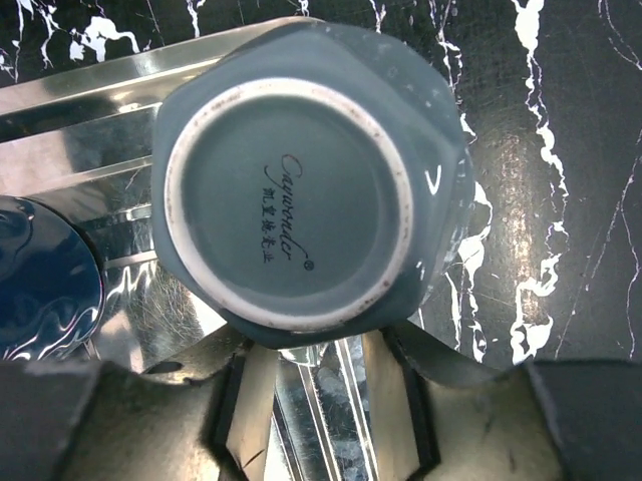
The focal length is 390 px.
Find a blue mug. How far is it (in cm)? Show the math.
Position in the image: (313, 184)
Opposite edges: (152, 216), (466, 148)
Apparent span = √((466 − 152)² + (216 − 148)²) = 321 px
True span ≈ 6.5 cm
Distance = focal length × true span ÷ apparent span = 390 × 6.5 ÷ 321 = 7.9 cm
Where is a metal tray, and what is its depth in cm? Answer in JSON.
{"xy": [74, 127], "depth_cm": 17.8}
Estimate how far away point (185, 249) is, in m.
0.077
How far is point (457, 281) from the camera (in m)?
0.202
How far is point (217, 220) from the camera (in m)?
0.076
